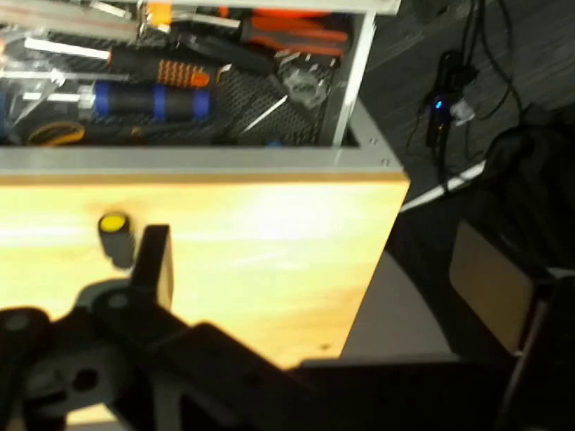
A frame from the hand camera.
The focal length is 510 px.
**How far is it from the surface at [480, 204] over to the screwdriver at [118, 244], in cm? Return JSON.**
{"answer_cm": 164.7}

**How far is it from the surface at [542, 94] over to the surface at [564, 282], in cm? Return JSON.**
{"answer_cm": 190.5}

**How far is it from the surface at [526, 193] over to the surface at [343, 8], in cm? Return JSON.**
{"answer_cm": 151.7}

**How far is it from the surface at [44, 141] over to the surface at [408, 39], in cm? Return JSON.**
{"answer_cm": 127.9}

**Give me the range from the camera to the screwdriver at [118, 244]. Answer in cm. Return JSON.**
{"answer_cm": 50.0}

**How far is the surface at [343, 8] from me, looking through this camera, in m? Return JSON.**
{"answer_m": 0.472}

